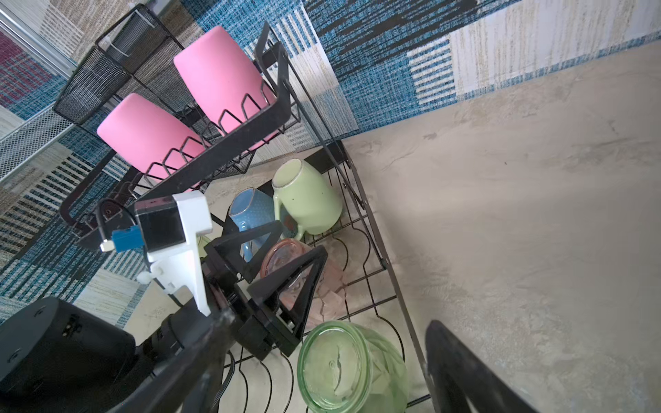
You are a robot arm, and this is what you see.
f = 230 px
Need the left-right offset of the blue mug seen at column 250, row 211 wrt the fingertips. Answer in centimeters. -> Left by 11.9 centimetres
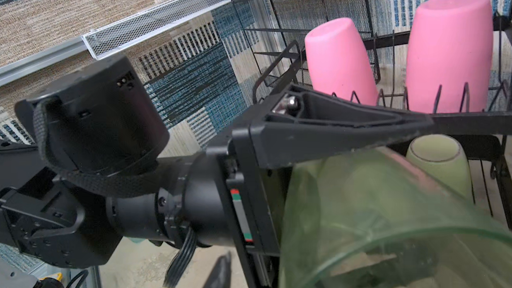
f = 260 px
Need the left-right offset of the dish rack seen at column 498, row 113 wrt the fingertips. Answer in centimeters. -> Right by 17.9 centimetres
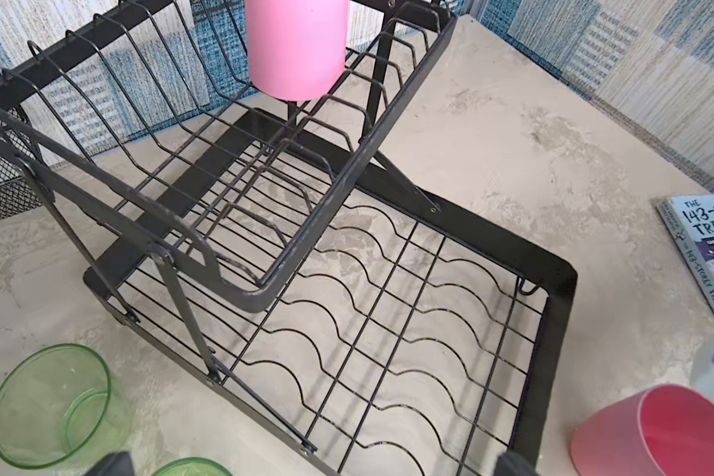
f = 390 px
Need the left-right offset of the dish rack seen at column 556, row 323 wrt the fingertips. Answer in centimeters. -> Right by 24.9 centimetres
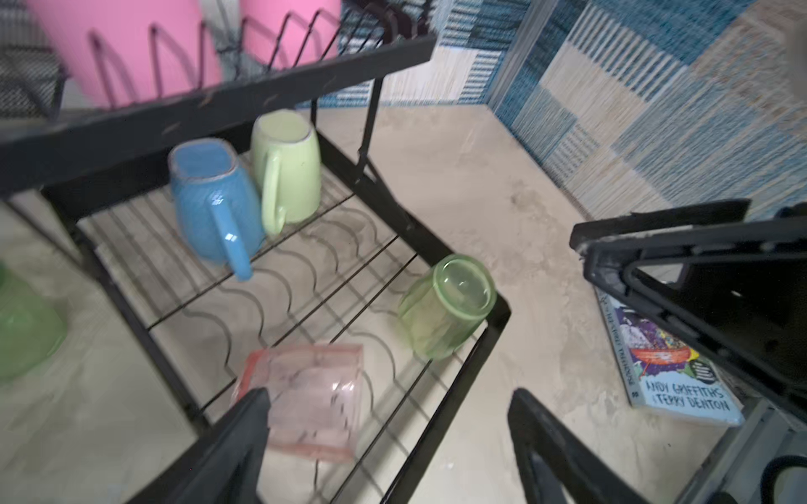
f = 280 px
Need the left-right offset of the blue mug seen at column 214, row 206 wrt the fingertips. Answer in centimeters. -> Left by 14.9 centimetres
